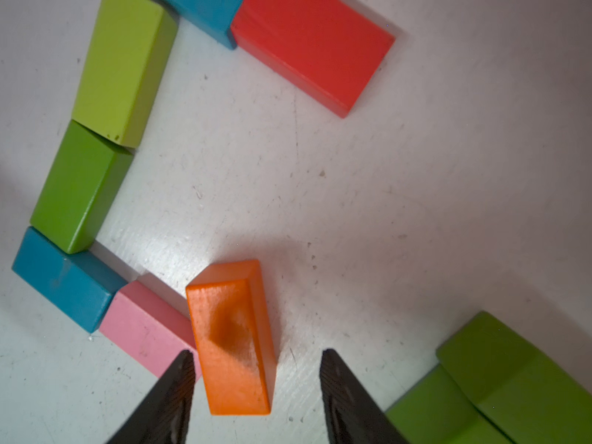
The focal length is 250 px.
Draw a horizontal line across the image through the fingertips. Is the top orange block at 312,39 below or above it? above
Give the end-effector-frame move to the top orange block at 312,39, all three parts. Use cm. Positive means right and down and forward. 2.0, -10.4, 5.8
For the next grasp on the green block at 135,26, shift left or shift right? left
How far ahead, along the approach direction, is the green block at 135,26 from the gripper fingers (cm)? 7.4
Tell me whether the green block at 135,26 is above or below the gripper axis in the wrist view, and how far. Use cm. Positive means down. -11.1
